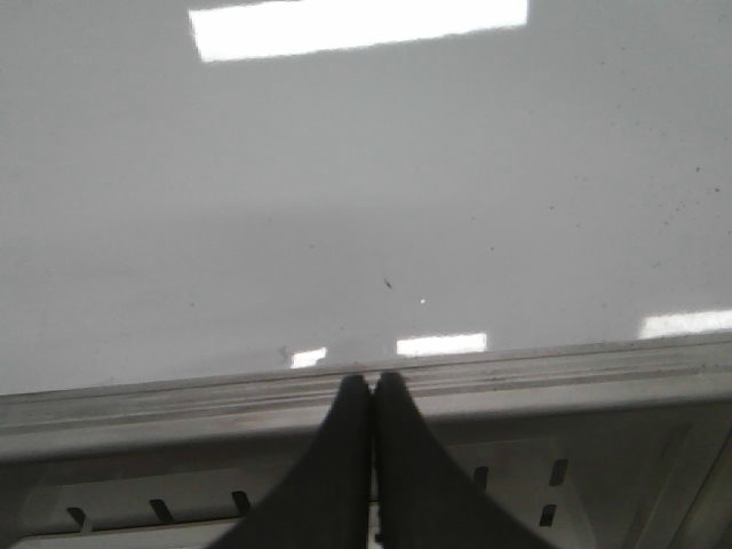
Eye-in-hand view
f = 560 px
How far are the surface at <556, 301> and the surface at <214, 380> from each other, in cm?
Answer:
My estimate is 11.5 cm.
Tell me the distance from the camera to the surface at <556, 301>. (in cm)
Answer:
18.7 cm, roughly.
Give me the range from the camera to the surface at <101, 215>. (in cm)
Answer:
19.0 cm or so.
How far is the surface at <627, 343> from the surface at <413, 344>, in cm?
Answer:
That's roughly 6.7 cm.
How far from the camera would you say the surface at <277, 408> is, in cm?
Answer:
Roughly 17.4 cm from the viewpoint.
